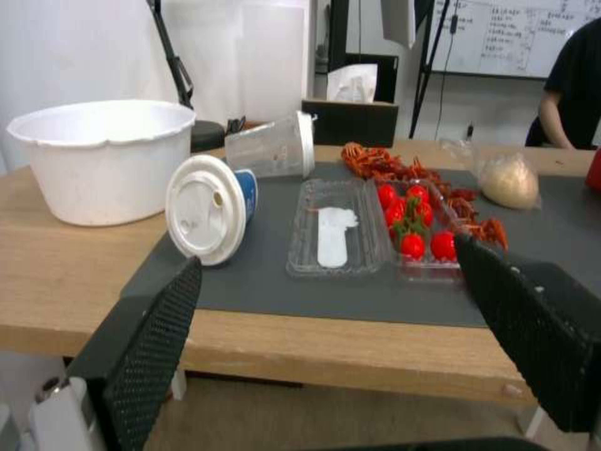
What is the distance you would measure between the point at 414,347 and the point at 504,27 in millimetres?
2807

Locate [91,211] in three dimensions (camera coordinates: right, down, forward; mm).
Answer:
(-266, -17, 391)

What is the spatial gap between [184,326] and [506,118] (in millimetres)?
3331

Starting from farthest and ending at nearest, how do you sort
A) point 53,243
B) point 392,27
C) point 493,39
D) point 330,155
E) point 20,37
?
1. point 493,39
2. point 392,27
3. point 20,37
4. point 330,155
5. point 53,243

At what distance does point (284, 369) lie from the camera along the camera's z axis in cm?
25.4

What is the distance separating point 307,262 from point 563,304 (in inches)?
11.01

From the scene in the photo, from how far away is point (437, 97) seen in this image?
8.886 ft

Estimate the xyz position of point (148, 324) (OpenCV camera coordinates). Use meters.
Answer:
(-0.040, 0.019, 0.082)

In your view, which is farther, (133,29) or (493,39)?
(493,39)

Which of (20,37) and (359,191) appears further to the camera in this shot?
(20,37)

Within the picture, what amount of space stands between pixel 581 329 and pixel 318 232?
1.100ft

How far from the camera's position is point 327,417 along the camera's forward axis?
1111 millimetres

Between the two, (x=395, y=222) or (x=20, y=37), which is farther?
(x=20, y=37)

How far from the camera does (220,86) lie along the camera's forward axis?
0.83 meters

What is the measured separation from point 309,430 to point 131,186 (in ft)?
3.02

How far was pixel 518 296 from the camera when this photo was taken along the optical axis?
0.281ft

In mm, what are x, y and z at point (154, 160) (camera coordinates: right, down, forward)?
(-189, -68, 398)

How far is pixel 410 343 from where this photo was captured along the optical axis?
0.27m

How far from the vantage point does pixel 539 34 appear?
232.1 centimetres

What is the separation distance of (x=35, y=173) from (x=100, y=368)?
17.05 inches

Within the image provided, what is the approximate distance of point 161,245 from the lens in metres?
0.38

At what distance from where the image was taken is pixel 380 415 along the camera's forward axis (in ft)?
3.69

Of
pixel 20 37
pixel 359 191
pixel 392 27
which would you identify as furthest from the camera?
pixel 392 27
